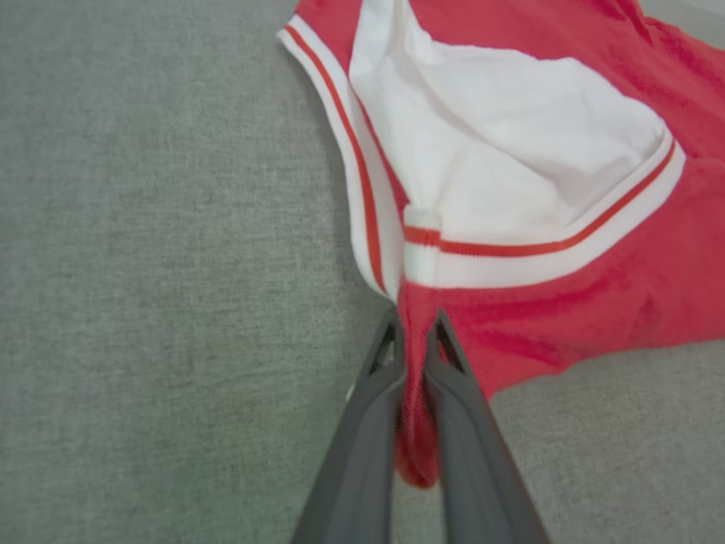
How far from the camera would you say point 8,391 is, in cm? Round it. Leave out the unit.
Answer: 10
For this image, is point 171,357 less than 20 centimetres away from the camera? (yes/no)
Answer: yes
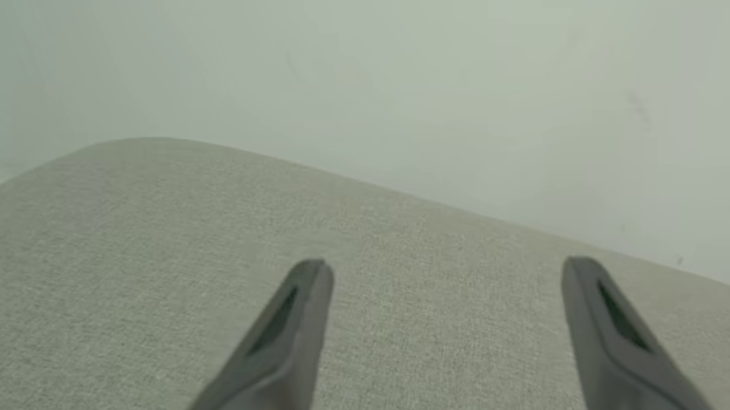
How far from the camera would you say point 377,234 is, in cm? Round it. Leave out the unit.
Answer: 40
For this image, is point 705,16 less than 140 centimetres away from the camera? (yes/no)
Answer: yes
